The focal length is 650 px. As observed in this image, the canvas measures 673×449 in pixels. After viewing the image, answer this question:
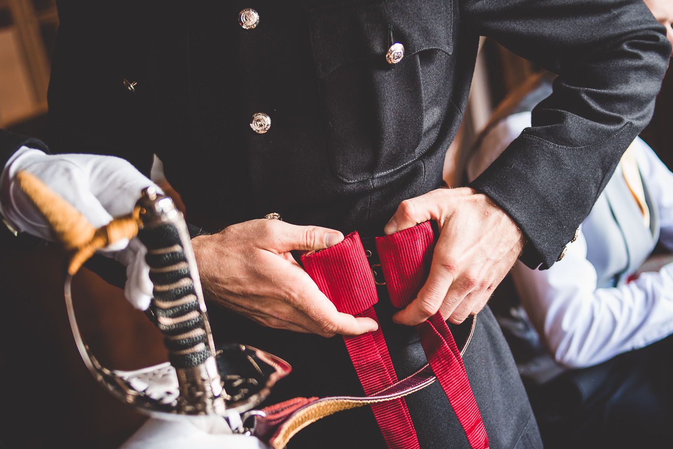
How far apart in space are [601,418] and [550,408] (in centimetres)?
11

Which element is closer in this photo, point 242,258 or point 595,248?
point 242,258

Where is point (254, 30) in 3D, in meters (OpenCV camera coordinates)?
(-0.10, -0.25, 0.84)

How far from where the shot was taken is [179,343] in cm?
57

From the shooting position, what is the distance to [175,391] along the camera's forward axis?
2.09 feet

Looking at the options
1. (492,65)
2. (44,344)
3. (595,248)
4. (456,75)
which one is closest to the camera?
(456,75)

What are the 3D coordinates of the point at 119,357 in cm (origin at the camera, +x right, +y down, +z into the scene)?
(-91, 56, 279)

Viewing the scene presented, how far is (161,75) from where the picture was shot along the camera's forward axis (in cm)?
88

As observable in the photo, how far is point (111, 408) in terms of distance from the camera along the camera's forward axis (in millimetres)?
2845

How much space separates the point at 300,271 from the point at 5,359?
256 centimetres

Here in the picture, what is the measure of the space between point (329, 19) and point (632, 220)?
1056 millimetres

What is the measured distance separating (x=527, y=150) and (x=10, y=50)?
432cm

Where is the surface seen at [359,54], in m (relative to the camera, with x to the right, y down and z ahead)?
(0.03, -0.22, 0.84)

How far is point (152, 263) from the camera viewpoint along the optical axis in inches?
21.7

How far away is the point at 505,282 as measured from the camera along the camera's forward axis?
1.64 m

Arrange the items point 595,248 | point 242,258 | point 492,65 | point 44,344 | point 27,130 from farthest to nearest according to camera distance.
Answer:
1. point 492,65
2. point 27,130
3. point 44,344
4. point 595,248
5. point 242,258

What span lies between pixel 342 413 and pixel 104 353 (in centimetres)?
209

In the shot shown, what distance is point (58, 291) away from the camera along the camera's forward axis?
114 inches

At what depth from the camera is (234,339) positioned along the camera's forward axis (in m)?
1.00

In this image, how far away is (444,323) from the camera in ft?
2.67

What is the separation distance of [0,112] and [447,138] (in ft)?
13.0

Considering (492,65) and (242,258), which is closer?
(242,258)

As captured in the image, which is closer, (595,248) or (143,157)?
(143,157)
